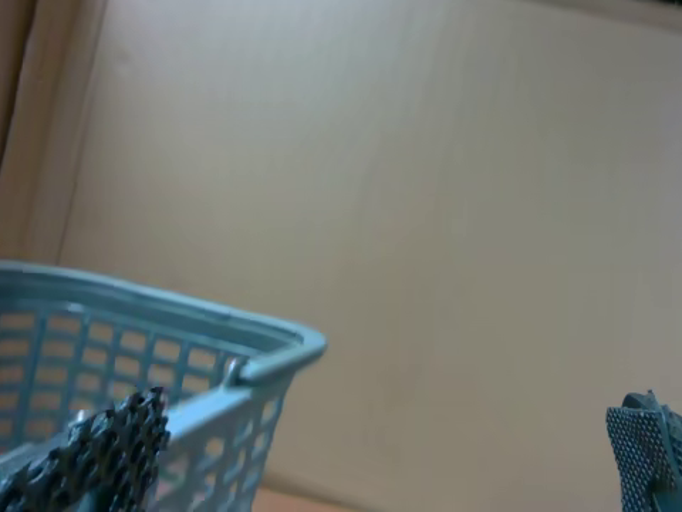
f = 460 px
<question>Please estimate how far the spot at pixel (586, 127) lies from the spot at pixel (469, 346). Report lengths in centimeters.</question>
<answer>34.6 cm</answer>
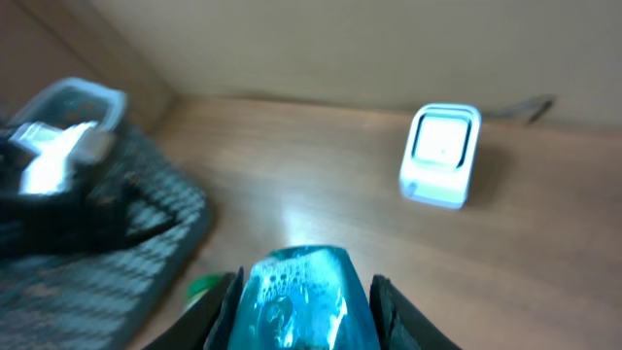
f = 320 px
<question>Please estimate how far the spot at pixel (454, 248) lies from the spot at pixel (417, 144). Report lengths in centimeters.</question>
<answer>15.4 cm</answer>
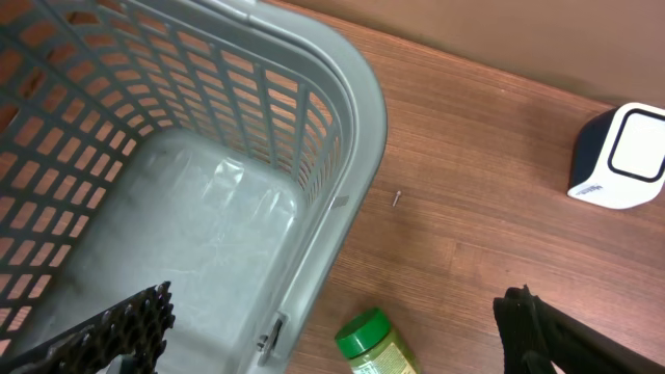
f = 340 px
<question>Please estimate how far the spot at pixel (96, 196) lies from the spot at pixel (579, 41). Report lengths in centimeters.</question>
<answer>63.7 cm</answer>
